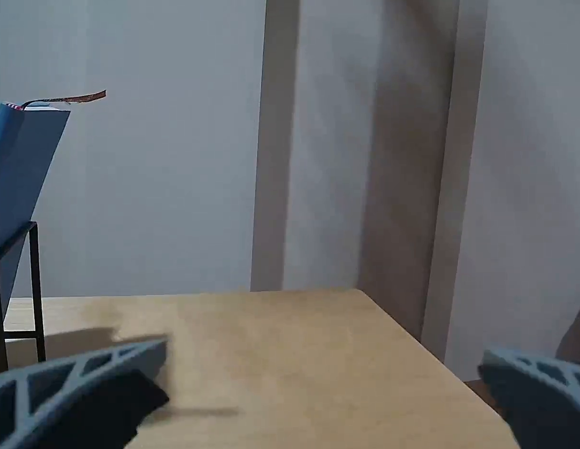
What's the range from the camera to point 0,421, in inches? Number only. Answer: 3.0
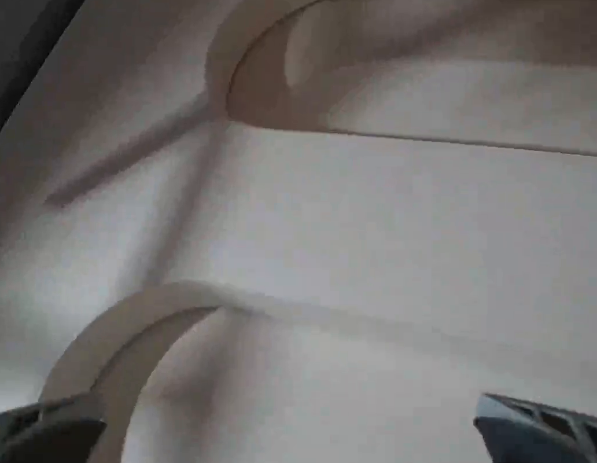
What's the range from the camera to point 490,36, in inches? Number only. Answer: 70.7
